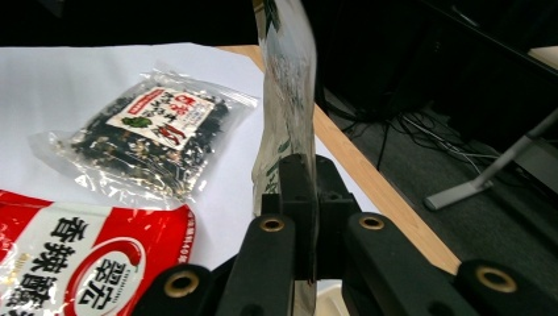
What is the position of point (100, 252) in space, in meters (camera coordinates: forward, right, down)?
(0.277, -0.174, 0.092)

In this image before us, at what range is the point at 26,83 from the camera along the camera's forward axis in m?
0.414

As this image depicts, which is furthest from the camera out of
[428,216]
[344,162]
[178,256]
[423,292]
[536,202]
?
[536,202]

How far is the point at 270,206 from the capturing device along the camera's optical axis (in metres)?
0.089

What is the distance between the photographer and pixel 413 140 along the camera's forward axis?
5.710 ft

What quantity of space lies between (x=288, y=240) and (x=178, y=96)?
419mm

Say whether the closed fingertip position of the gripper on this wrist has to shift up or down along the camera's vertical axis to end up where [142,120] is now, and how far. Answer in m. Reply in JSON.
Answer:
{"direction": "up", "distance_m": 0.056}

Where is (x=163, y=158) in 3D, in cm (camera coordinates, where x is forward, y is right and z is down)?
(34.9, -14.0, 0.1)

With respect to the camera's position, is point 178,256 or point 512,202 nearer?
point 178,256

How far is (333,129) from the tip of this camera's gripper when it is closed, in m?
0.426

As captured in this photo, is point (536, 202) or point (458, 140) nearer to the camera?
point (536, 202)

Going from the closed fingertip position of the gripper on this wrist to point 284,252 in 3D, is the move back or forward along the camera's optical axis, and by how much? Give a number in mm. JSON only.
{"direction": "back", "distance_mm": 52}

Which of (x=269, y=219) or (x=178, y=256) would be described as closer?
(x=269, y=219)

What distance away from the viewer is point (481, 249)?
1.274 m

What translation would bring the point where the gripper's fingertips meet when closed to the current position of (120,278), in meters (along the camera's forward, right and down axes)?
(0.146, -0.153, 0.103)

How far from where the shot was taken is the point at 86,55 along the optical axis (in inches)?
19.27

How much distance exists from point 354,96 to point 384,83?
0.670 feet

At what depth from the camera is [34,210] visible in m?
0.280

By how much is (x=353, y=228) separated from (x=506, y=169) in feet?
7.036

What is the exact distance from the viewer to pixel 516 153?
130.0 centimetres

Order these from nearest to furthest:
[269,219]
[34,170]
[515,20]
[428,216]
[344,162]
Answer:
[269,219], [34,170], [344,162], [428,216], [515,20]

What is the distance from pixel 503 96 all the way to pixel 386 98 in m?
0.663

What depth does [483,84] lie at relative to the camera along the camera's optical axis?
5.474 ft

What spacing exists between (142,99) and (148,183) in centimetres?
14.6

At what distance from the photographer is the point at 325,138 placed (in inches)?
19.48

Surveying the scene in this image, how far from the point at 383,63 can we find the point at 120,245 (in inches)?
58.43

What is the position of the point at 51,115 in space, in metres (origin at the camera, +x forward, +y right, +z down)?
(0.385, -0.308, -0.058)
